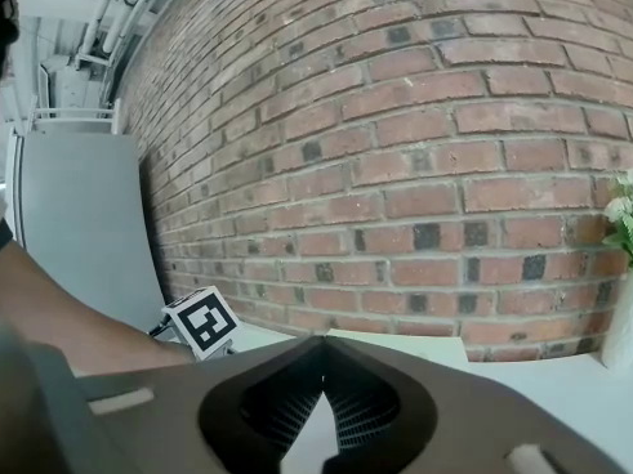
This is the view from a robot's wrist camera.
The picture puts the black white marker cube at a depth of 19 cm.
